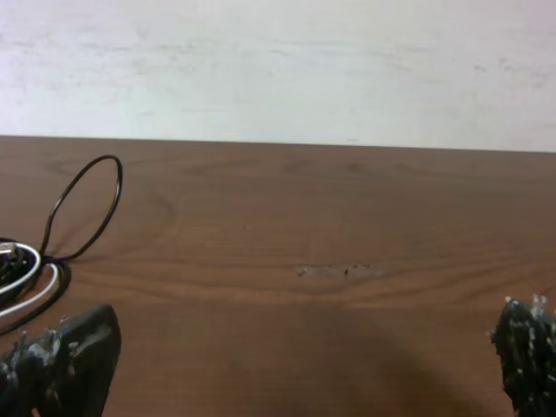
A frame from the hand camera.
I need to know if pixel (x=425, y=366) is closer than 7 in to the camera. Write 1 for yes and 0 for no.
0

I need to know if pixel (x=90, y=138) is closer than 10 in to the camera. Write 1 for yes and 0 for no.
0

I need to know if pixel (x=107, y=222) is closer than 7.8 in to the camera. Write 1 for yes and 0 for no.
0

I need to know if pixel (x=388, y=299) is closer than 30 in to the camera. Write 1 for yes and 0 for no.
1

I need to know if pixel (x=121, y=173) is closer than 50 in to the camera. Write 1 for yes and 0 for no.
1

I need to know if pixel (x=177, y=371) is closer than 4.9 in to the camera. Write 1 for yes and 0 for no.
0

